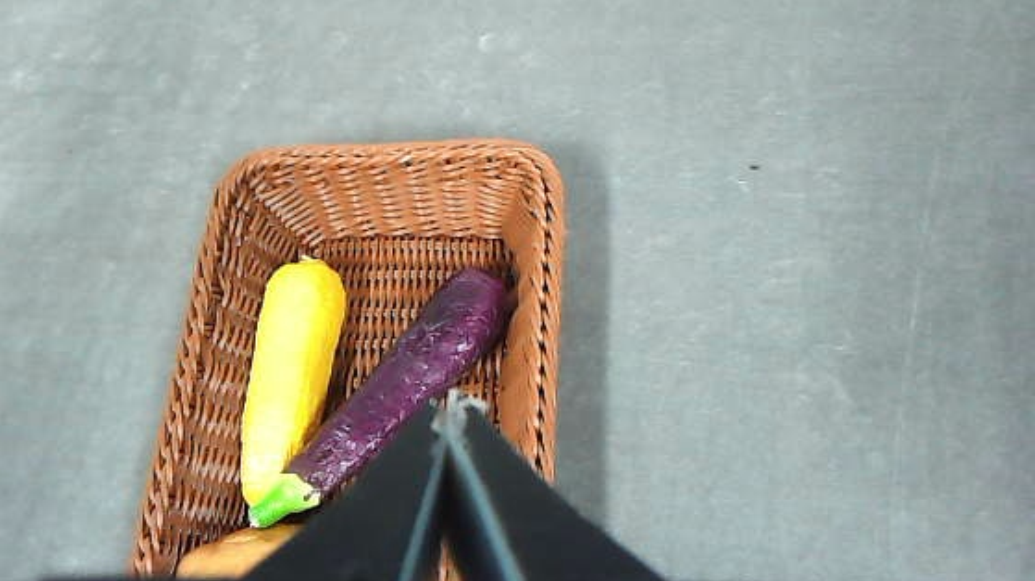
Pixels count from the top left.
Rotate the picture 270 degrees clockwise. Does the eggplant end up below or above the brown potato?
above
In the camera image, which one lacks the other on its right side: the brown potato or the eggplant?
the eggplant
